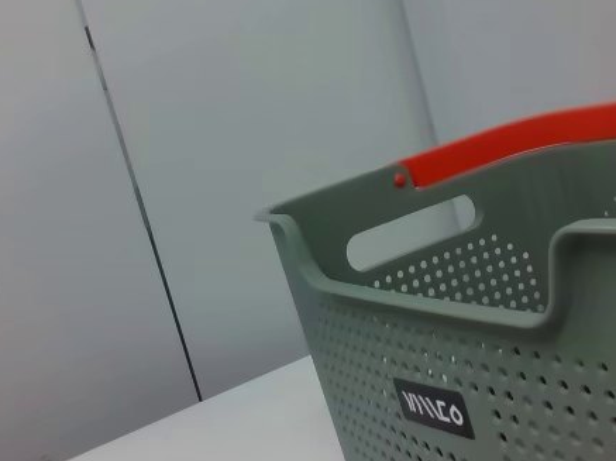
The surface at x=313, y=61 lies at roughly 90.0 centimeters from the camera.
Between the surface at x=45, y=392 and the surface at x=561, y=339, the one that lies farther from the camera is the surface at x=45, y=392.
The surface at x=581, y=346 sits 29.6 centimeters from the camera.
In this image, the depth of the surface at x=355, y=76 is roughly 91.6 centimeters.
The segment joining the surface at x=93, y=210 and the surface at x=581, y=346 has a length of 64.2 centimeters.
The distance between the lens and the surface at x=93, y=210 is 85.6 centimeters.
From where the picture was taken, the surface at x=175, y=24 is about 85.4 centimeters away.
